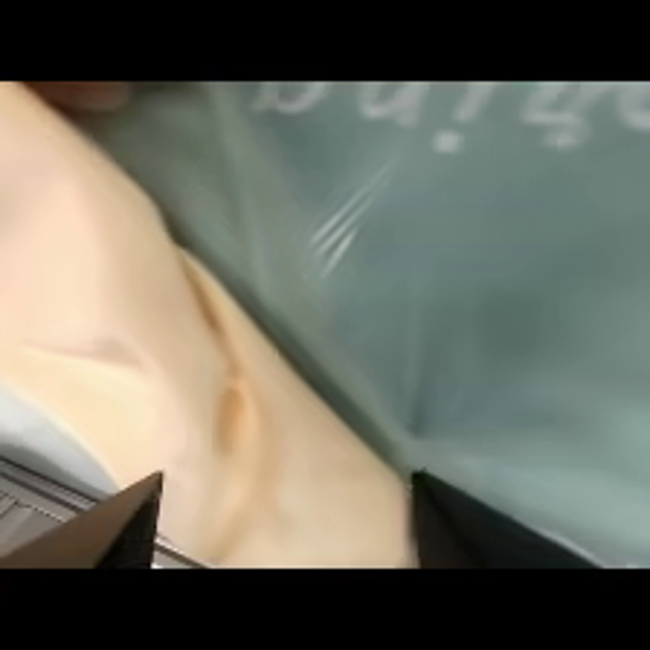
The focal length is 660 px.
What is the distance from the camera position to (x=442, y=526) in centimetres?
16.9

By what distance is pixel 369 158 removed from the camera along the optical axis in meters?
0.135

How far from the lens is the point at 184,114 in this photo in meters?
0.151

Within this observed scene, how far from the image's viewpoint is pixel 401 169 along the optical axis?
0.436 ft

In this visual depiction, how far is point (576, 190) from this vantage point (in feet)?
0.391

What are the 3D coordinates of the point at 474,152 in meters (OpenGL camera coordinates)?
(0.036, 0.039, -0.124)

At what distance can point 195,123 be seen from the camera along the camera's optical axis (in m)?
0.151

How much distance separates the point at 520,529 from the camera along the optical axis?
15.2cm

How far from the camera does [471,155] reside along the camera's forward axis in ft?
0.408

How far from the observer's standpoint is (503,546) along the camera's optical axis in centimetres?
14.2

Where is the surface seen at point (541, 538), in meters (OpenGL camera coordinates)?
(0.057, -0.039, -0.147)

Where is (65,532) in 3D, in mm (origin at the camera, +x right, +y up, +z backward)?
(-49, -38, -150)
